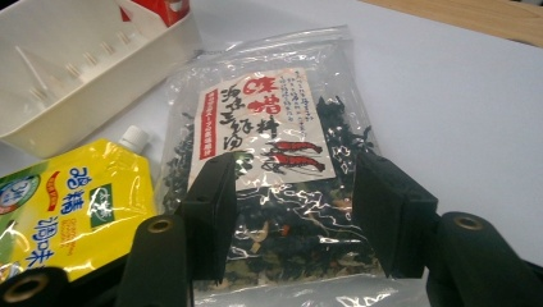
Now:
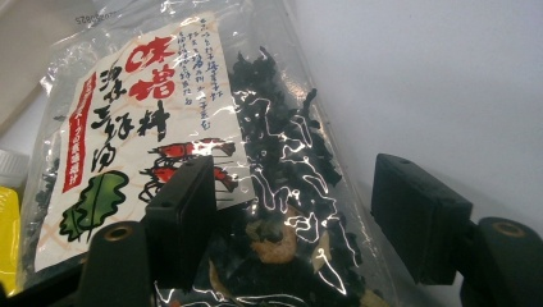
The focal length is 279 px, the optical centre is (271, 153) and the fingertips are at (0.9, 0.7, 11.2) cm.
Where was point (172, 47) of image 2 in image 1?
[276, 84]
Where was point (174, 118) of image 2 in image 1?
[282, 127]
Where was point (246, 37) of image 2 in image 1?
[324, 87]
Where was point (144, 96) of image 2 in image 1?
[259, 110]
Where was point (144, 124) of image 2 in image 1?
[261, 127]
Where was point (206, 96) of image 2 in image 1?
[302, 118]
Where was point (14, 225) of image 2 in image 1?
[144, 179]
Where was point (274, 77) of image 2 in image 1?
[344, 114]
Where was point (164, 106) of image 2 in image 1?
[274, 119]
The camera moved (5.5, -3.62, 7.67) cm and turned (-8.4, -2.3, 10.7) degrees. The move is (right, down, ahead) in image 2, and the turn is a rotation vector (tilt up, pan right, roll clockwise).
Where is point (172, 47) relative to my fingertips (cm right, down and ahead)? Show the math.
Same point in image 1: (276, 84)
Lens distortion: small
Corrected for the turn = (276, 84) rotated by (8.4, 2.3, -10.7) degrees = (270, 38)
Shift in x = 270 − 172 = 98 px
Pixels from centre = 270 − 271 = -1 px
Depth = (focal length × move right − pixels from centre × move ahead) ÷ shift = (279 × 5.5 − (-1) × 7.67) ÷ 98 = (1534.5 − (-7.67)) ÷ 98 = 1542.17 ÷ 98 = 15.7 cm
Right of the camera = (x − centre x) × depth ÷ focal length = (172 − 271) × 15.7 ÷ 279 = -5.6 cm
Down from the camera = (y − centre y) × depth ÷ focal length = (47 − 153) × 15.7 ÷ 279 = -6.0 cm
From the fingertips = (right, down, depth) − fingertips = (-5.6, -6.0, 15.7) − (0.9, 0.7, 11.2) = (-6.5, -6.7, 4.5) cm
If I closed now, would that point be between the fingertips? no
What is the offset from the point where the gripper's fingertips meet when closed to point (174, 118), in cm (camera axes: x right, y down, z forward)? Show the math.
Same point in image 1: (282, 127)
Lens distortion: small
Corrected for the turn = (282, 127) rotated by (8.4, 2.3, -10.7) degrees = (285, 82)
Shift in x = 285 − 174 = 111 px
Pixels from centre = 285 − 271 = 14 px
Depth = (focal length × move right − pixels from centre × move ahead) ÷ shift = (279 × 5.5 − 14 × 7.67) ÷ 111 = (1534.5 − 107.38) ÷ 111 = 1427.12 ÷ 111 = 12.9 cm
Right of the camera = (x − centre x) × depth ÷ focal length = (174 − 271) × 12.9 ÷ 279 = -4.5 cm
Down from the camera = (y − centre y) × depth ÷ focal length = (118 − 153) × 12.9 ÷ 279 = -1.6 cm
From the fingertips = (right, down, depth) − fingertips = (-4.5, -1.6, 12.9) − (0.9, 0.7, 11.2) = (-5.4, -2.3, 1.7) cm
If I closed now, would that point be between the fingertips? no
